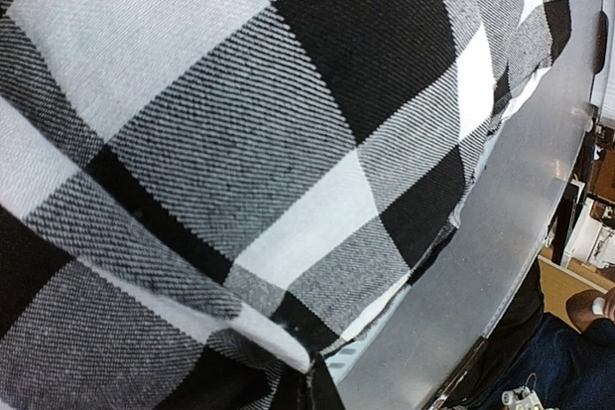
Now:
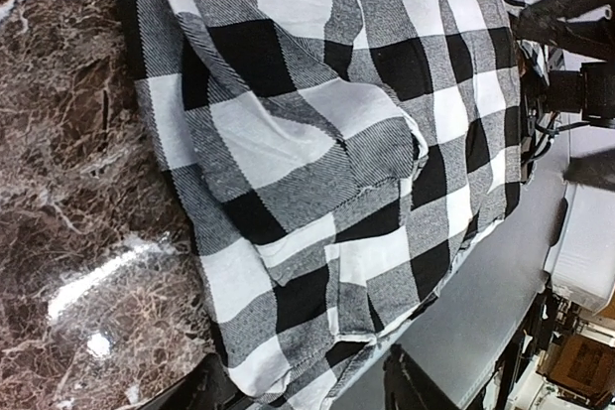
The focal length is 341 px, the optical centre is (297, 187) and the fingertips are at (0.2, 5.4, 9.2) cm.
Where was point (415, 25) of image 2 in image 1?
out of view
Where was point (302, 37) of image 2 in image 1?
out of view
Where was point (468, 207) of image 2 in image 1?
[490, 69]
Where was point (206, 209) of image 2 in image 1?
out of view
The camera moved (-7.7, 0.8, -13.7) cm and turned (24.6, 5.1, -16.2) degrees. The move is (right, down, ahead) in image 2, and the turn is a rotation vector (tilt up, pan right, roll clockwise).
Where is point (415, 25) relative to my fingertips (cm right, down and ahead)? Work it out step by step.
In image 1: out of view, so can't triangulate
Depth ≈ 20.5 cm
Right of the camera ≈ 8.0 cm
Down from the camera ≈ -11.0 cm
Offset = (right, down, depth) - fingertips = (8.0, -11.0, 20.5) - (0.2, 5.4, 9.2) = (7.8, -16.4, 11.3) cm
Between the fingers? no
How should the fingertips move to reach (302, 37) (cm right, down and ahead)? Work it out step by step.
In image 1: out of view, so can't triangulate
Depth ≈ 15.2 cm
Right of the camera ≈ 0.2 cm
Down from the camera ≈ -7.1 cm
Offset = (right, down, depth) - fingertips = (0.2, -7.1, 15.2) - (0.2, 5.4, 9.2) = (0.0, -12.5, 6.0) cm
Between the fingers? no
